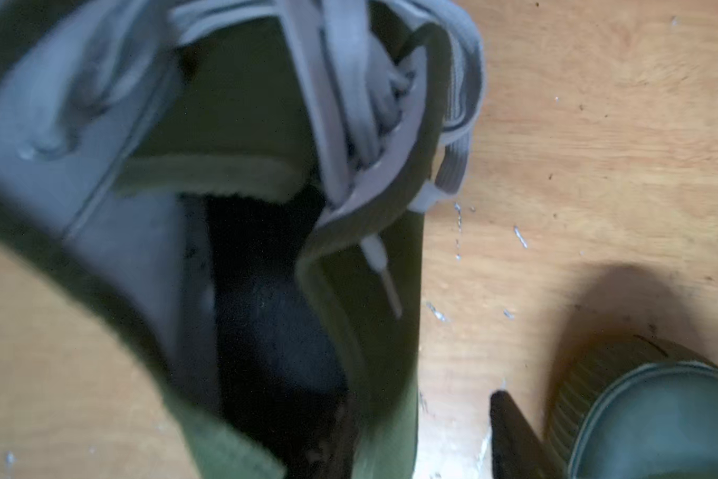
**Question:** Looking at the wrist camera feed, what's the up/down separation between the shoe located at (658, 439) and the gripper's pointing line (cm)?
**Answer:** 5 cm down

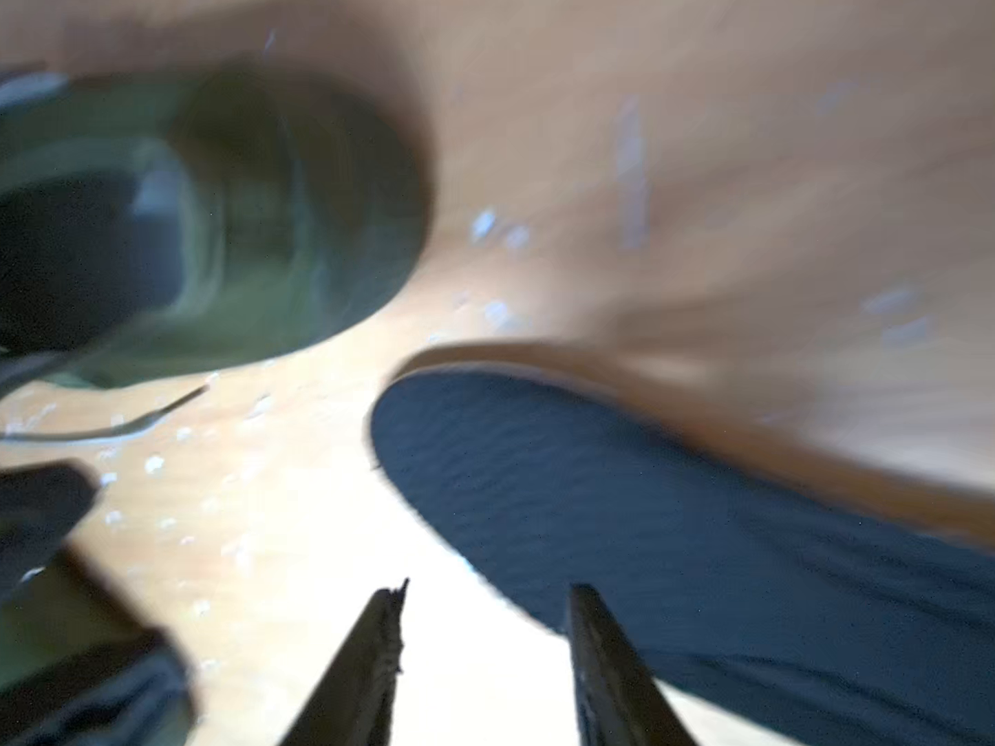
**Question:** Looking at the wrist camera feed, what's the up/down separation between the insole located at (901, 649) and the gripper's pointing line (cm)?
**Answer:** 2 cm down

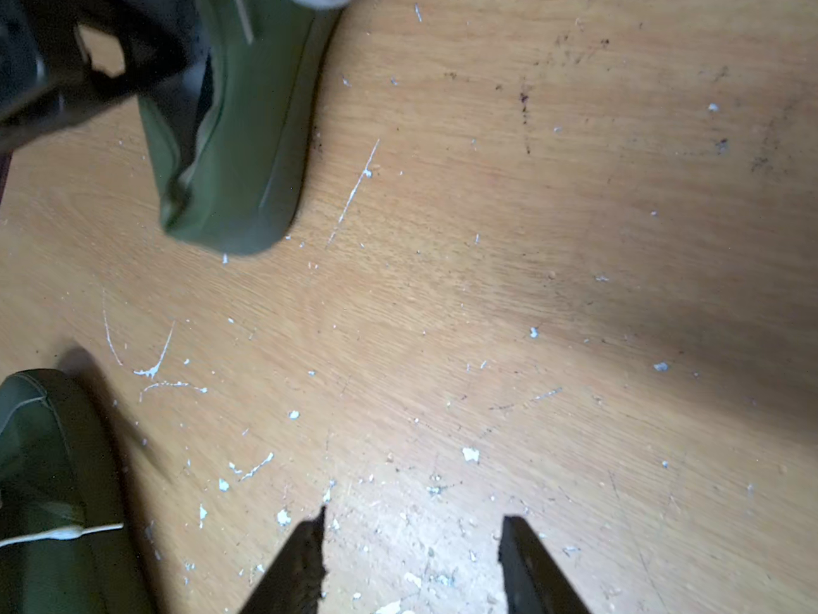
**Question:** Looking at the wrist camera feed, what's the up/down separation between the shoe located at (14, 589) and the gripper's pointing line (cm)?
**Answer:** 15 cm down

